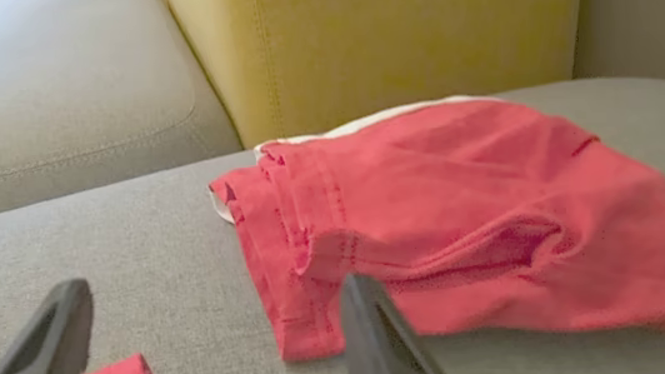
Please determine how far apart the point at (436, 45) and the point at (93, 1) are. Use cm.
approximately 73.2 cm

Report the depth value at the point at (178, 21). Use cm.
approximately 105.3 cm

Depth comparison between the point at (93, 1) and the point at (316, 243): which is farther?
the point at (93, 1)

